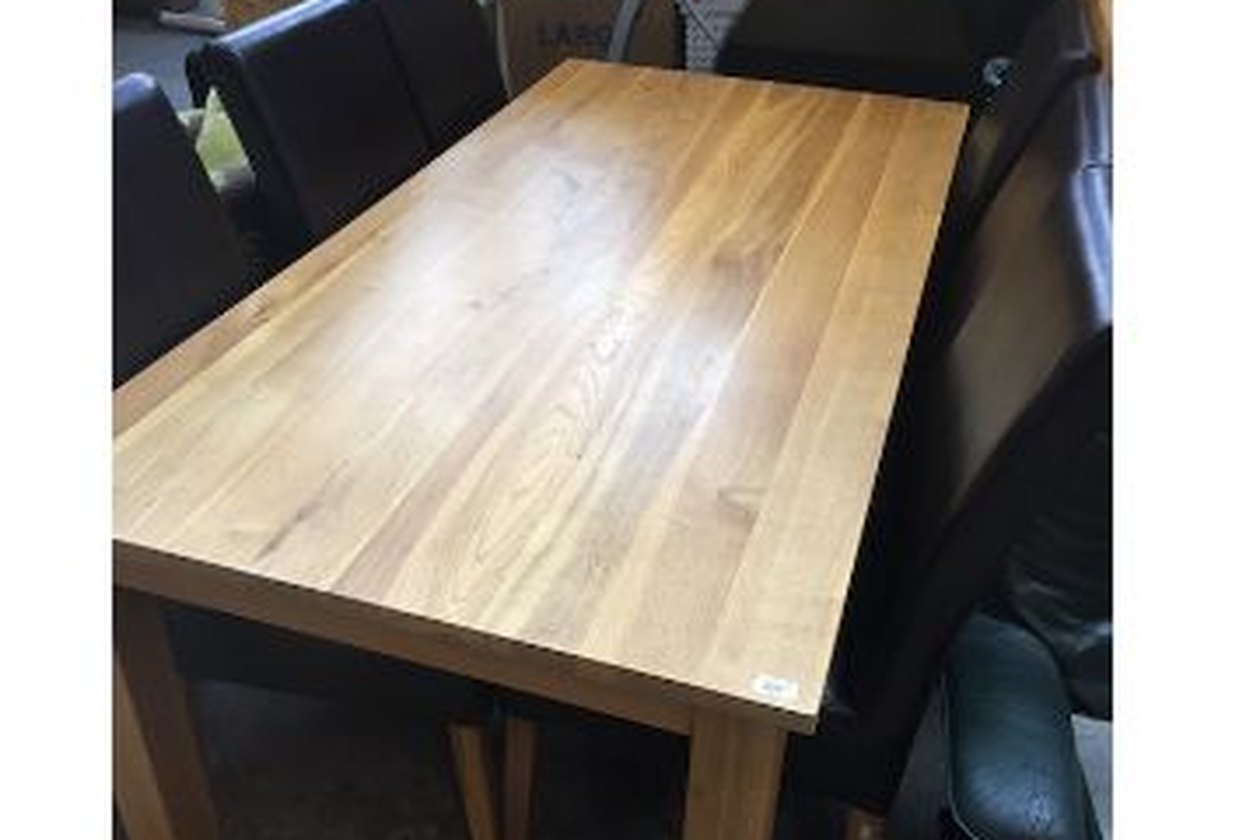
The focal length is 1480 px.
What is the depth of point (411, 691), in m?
1.895
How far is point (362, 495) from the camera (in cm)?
158.2
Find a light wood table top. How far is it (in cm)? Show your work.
Location: (568, 400)
Endpoints: (120, 582), (932, 239)
Size in the image = √((932 − 120)² + (582 − 239)²) = 881 px
Real size ≈ 103.1 cm
Distance from the camera = focal length × real size / size in the image = 1480 × 103.1 / 881 = 173.2 cm
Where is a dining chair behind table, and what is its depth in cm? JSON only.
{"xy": [148, 327], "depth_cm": 196.2}
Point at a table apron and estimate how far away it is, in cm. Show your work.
Location: (428, 642)
Endpoints: (113, 565), (806, 733)
Size in the image = √((806 − 113)² + (733 − 565)²) = 713 px
Real size ≈ 72.3 cm
Distance from the camera = focal length × real size / size in the image = 1480 × 72.3 / 713 = 150.1 cm
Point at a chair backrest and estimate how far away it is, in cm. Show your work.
Location: (981, 453)
Endpoints: (883, 775), (1100, 166)
Size in the image = √((1100 − 883)² + (775 − 166)²) = 647 px
Real size ≈ 69.6 cm
Distance from the camera = focal length × real size / size in the image = 1480 × 69.6 / 647 = 159.2 cm
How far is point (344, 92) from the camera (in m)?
2.463
